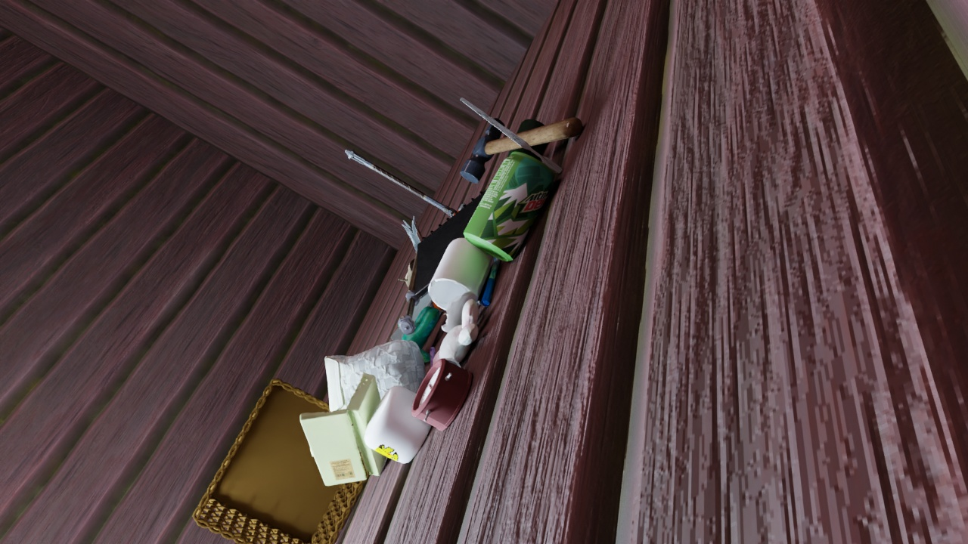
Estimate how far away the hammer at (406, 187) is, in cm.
146.8
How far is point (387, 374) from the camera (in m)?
1.07
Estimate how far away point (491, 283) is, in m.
1.05
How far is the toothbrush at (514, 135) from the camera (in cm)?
101.9
